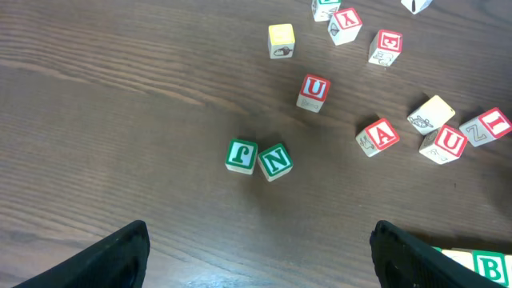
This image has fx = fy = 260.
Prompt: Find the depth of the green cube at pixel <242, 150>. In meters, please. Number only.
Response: 0.282

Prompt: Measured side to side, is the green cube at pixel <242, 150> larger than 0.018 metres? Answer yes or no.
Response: yes

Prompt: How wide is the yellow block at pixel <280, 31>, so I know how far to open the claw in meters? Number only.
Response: 0.029

